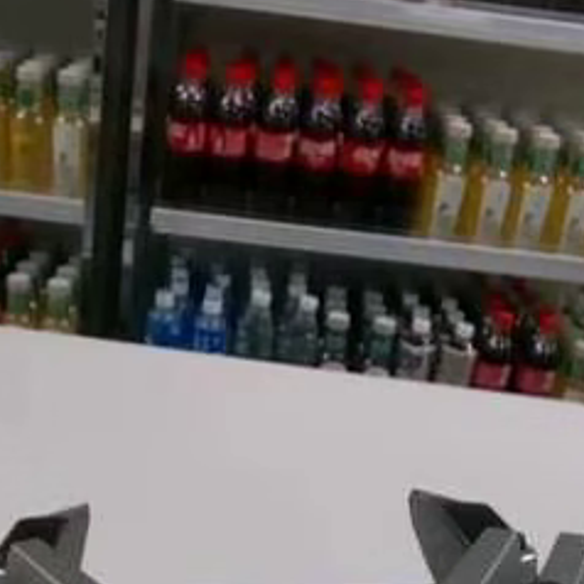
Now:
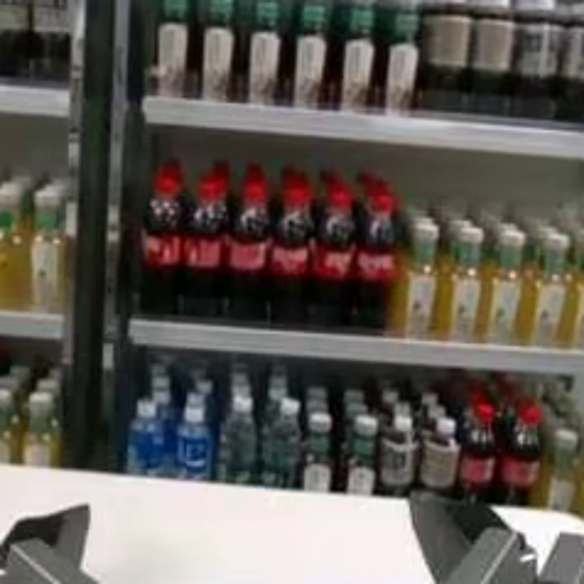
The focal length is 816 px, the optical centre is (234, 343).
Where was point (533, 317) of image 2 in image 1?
[562, 224]
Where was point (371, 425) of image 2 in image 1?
[390, 326]
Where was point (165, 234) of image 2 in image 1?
[190, 120]
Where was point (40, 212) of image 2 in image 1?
[63, 91]
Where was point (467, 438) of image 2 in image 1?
[485, 343]
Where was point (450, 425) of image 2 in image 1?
[468, 330]
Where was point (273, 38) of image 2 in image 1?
out of view
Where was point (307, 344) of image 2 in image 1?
[330, 241]
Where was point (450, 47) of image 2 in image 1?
out of view
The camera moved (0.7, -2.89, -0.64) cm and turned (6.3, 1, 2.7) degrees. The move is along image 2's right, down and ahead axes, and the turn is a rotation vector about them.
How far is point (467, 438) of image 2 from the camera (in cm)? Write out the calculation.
Same point in image 1: (485, 343)
Lens distortion: small
With the camera's turn undone = (485, 343) rotated by (-6.3, -1, -2.7) degrees = (473, 421)
Parallax in y = 421 - 438 = -17 px
Pixels from centre = 421 - 343 = 78 px
Depth = (focal length × move down - pixels from centre × move ahead) / parallax = (816 × (-2.89) - 78 × (-0.64)) / (-17) = (-2358.24 - (-49.92)) / (-17) = -2308.32 / (-17) = 135.8 cm
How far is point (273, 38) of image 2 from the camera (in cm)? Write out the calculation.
Same point in image 1: out of view, so can't triangulate
Estimated depth ≈ 126.9 cm
